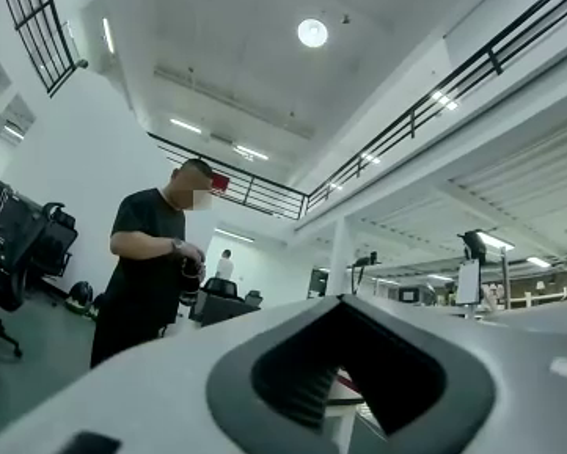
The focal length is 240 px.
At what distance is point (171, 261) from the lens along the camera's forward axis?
1.093 meters

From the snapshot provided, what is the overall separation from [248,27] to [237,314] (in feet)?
18.304

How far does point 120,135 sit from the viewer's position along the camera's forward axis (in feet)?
11.930

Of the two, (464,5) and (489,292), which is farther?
(464,5)

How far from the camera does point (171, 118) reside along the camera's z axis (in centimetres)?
795.3

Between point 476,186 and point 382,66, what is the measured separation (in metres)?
3.021

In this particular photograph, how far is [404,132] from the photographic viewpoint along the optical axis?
3.033 metres

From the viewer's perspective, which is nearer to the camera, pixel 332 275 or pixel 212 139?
pixel 332 275

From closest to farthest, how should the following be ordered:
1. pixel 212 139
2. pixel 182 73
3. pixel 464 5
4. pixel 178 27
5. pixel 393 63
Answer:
pixel 464 5 < pixel 393 63 < pixel 178 27 < pixel 182 73 < pixel 212 139

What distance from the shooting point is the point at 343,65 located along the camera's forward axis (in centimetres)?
440.0

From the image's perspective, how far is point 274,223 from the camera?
18.809 ft

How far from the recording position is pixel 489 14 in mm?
1573

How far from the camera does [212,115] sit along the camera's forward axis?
7.344 meters

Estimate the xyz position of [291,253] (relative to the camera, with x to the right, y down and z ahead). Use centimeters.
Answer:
(20.7, 74.0, 664.2)

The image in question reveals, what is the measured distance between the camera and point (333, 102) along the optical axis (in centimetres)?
551.6

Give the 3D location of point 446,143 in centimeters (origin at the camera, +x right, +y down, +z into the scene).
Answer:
(147.7, -73.0, 174.2)

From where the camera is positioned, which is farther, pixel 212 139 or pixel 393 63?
pixel 212 139

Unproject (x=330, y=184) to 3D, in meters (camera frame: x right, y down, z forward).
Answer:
(1.038, -0.938, 5.152)

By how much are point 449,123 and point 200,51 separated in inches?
243.50

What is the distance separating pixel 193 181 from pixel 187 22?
5851mm

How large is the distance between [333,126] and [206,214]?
373.3 cm

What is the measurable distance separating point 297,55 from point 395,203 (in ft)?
13.728

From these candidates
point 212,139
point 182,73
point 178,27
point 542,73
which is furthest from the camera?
point 212,139
